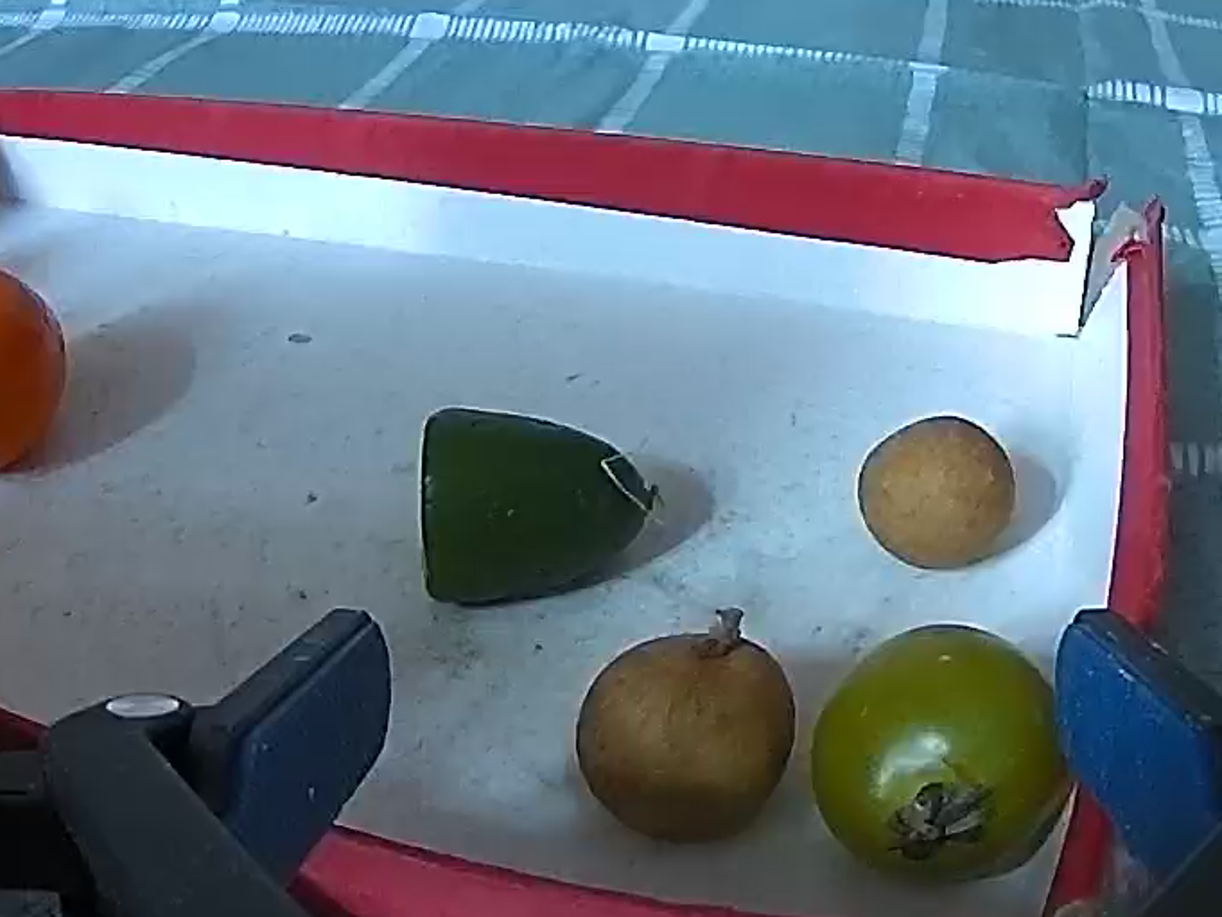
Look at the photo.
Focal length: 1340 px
Operator: Which way should the green tomato near (932, 758) slide to get farther from the centre of the photo, right or left?
Robot: Right.
Operator: From the camera's view, which way should the green tomato near (932, 758) not be slid if it is meant to get closer to the small brown round fruit near (693, 716) sideways: left or right?
Robot: Right.
